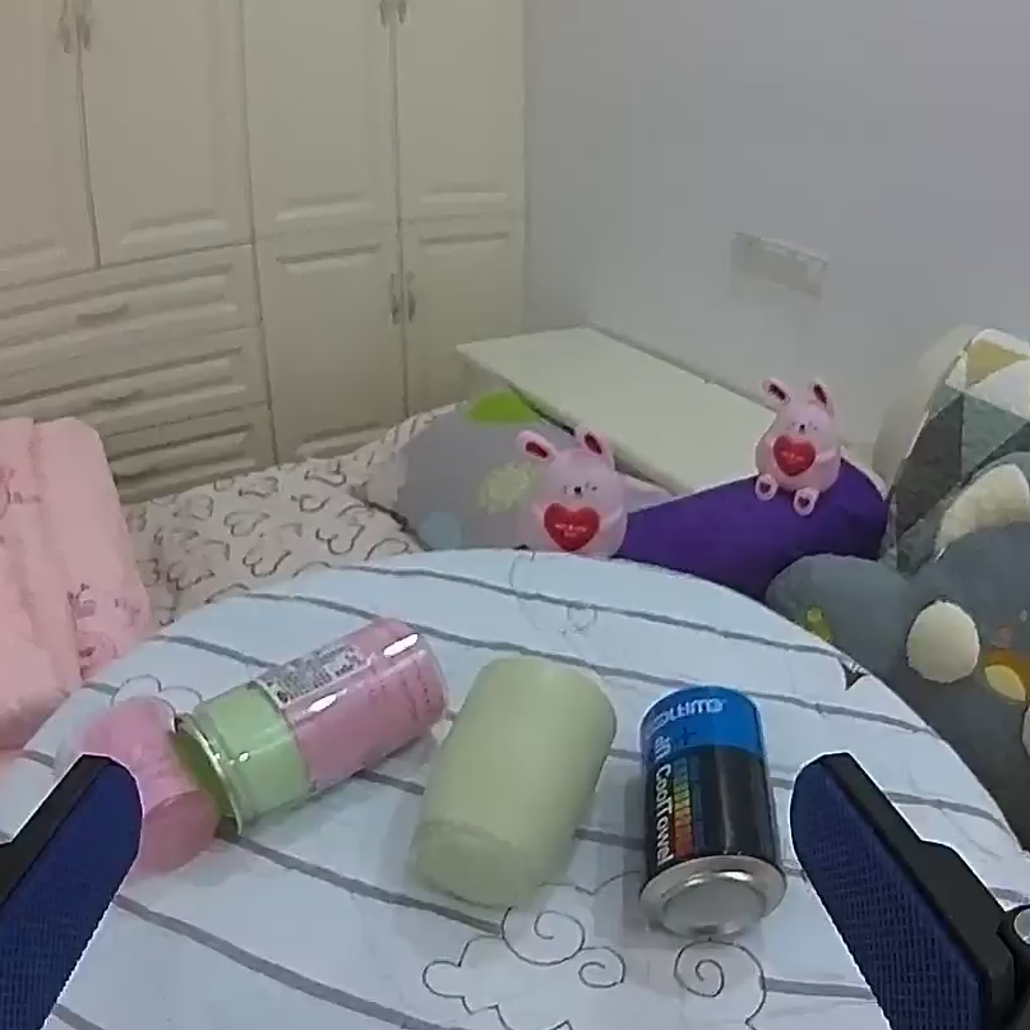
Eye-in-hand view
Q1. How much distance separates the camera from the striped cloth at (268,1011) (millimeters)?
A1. 281 mm

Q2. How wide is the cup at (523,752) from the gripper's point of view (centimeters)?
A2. 7.2 cm

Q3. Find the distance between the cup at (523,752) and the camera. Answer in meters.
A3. 0.337 m

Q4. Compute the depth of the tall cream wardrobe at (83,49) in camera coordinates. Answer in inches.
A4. 55.4 in

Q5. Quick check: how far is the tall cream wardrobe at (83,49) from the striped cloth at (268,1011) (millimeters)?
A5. 1906 mm

